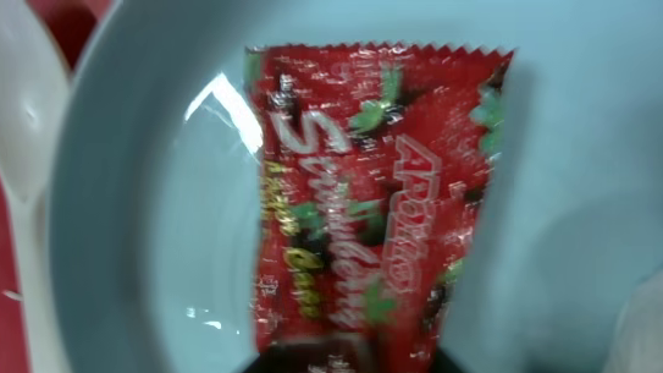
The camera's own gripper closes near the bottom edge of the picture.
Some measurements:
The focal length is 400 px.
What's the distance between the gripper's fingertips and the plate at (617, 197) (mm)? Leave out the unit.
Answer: 69
